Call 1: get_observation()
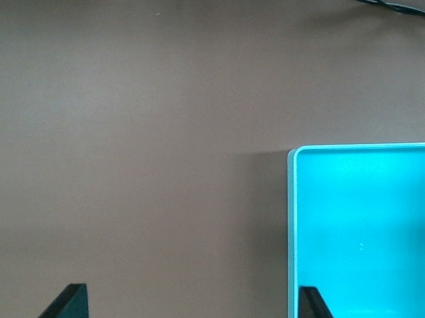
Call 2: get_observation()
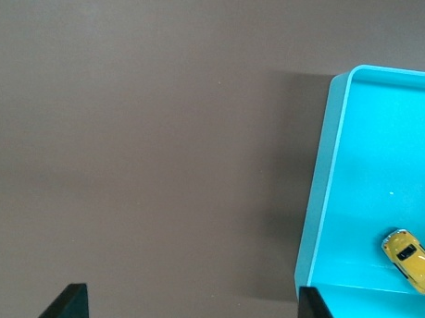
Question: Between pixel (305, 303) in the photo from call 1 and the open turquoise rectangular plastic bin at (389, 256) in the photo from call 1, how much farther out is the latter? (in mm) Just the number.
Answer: 402

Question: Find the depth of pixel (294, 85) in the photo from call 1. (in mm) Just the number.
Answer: 526

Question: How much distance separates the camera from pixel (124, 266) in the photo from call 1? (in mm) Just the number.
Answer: 551

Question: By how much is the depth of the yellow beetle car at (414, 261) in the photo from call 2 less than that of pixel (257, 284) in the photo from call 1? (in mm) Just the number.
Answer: 77

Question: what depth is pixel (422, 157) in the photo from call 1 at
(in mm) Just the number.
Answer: 525

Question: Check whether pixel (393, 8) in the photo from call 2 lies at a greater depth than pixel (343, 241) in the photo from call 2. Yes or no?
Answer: No

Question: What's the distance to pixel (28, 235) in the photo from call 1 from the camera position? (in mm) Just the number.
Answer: 554

